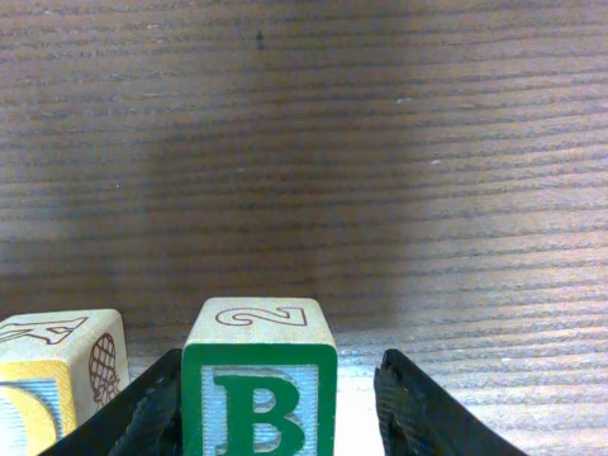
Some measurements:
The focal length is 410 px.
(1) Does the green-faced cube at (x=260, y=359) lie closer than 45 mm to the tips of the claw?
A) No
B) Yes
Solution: B
